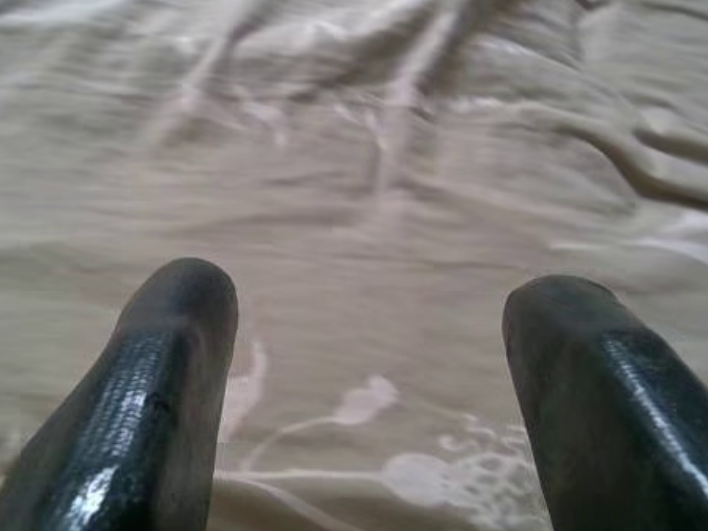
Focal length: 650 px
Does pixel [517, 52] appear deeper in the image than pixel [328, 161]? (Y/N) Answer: Y
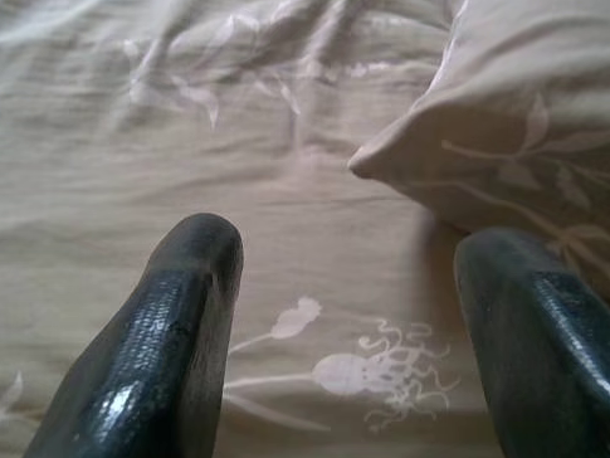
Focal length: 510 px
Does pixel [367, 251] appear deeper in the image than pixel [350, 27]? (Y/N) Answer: N
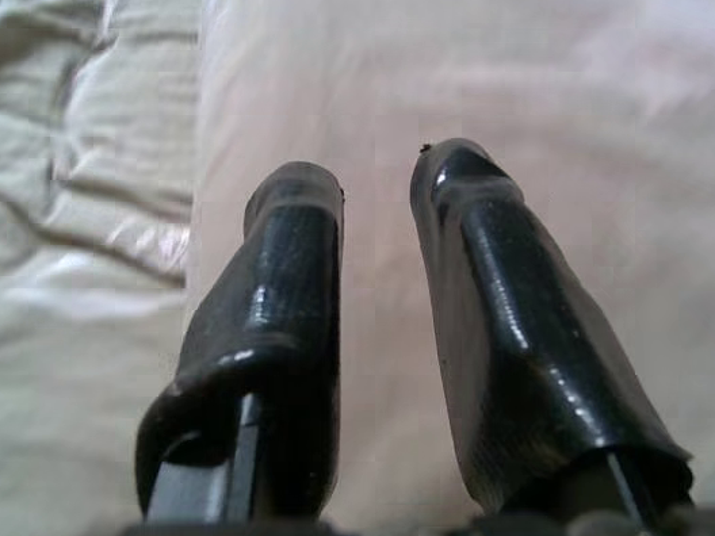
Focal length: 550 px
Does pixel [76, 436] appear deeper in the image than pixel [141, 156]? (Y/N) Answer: N
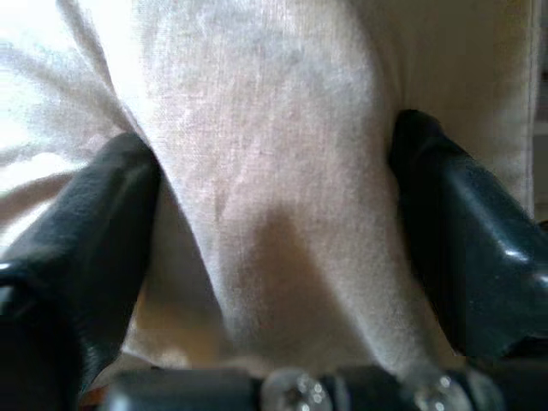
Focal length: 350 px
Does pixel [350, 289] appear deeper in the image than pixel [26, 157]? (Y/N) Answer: N
